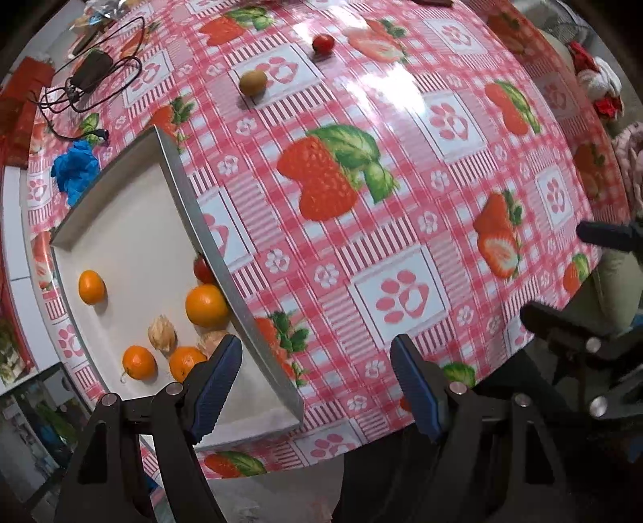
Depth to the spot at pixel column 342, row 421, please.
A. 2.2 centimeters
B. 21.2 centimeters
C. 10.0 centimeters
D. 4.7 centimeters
B
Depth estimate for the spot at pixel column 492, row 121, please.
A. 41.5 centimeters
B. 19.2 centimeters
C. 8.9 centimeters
B
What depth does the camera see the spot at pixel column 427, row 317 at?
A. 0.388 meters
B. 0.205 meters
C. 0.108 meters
B
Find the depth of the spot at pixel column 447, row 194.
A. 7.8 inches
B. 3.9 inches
A
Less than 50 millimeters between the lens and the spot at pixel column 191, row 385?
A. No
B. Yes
A
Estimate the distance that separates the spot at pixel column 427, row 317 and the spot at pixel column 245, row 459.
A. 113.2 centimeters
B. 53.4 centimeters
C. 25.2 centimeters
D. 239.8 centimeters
C
